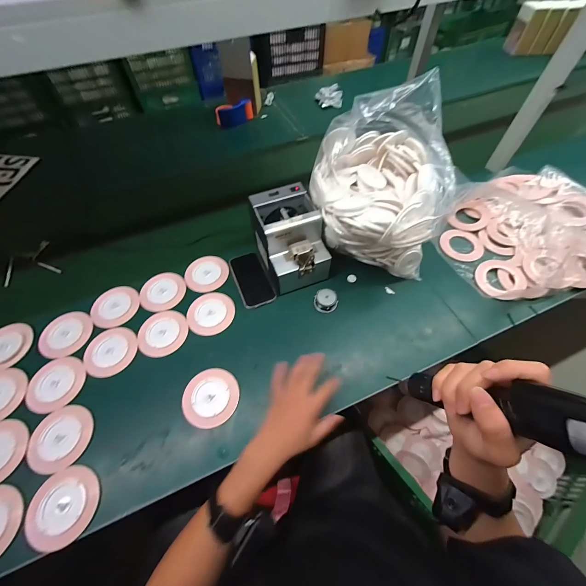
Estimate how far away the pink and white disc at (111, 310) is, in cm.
59.9
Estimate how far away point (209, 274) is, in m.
0.640
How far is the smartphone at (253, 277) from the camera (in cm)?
62.7
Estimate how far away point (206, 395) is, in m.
0.495
